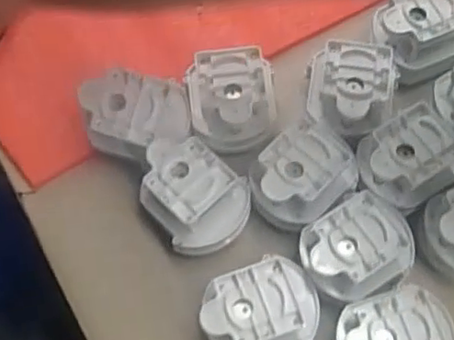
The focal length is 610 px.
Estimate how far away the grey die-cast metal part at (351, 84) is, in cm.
41.0
